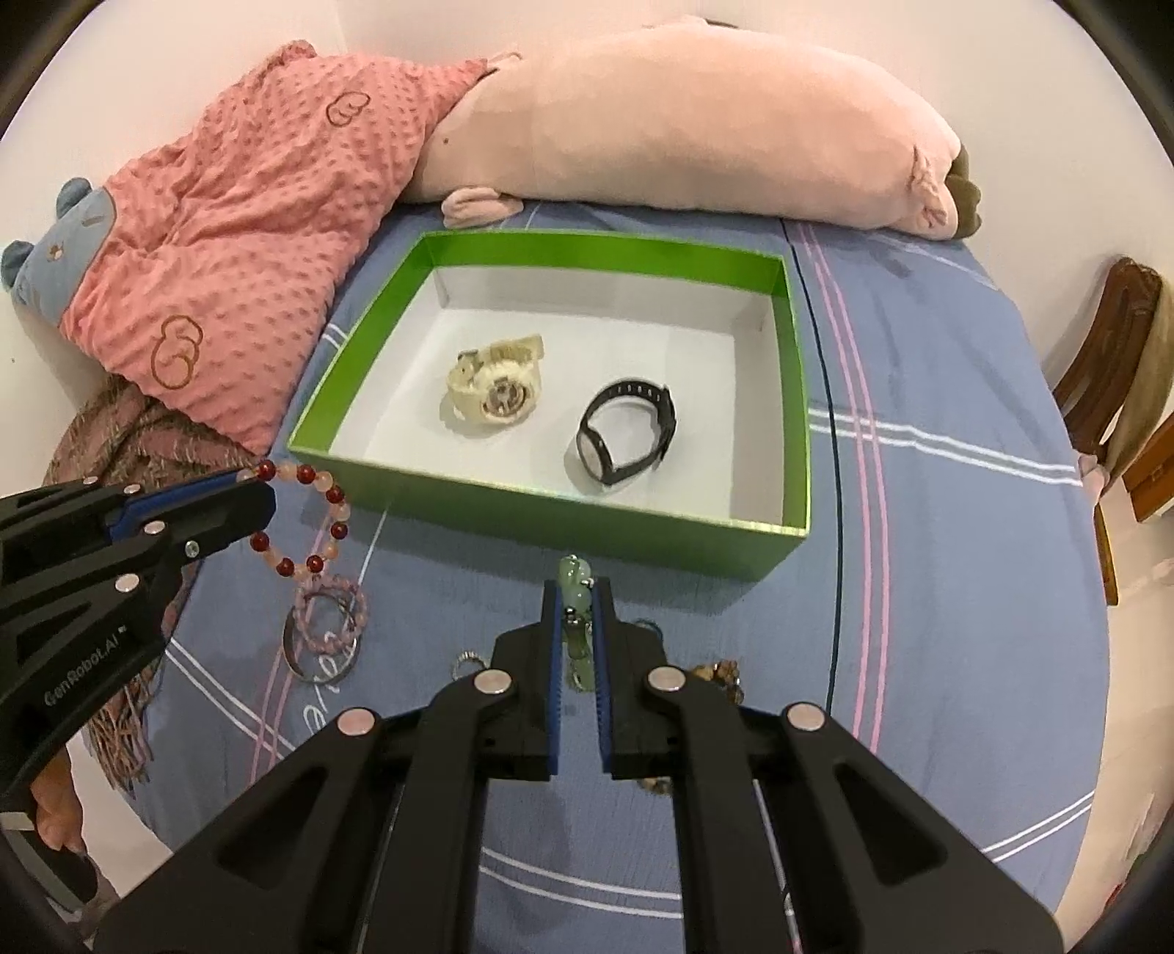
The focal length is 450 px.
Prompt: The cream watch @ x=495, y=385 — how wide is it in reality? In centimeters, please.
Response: That'd be about 5.9 centimeters.

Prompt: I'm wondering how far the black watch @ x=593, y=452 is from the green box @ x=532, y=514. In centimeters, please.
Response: Roughly 6.1 centimeters in a straight line.

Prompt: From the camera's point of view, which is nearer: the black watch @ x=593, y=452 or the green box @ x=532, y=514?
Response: The nearer one is the green box.

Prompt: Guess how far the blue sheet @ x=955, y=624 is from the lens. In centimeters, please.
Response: The camera is 20.7 centimeters from the blue sheet @ x=955, y=624.

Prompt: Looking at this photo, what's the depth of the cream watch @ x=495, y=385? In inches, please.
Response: It's roughly 10.7 inches from the lens.

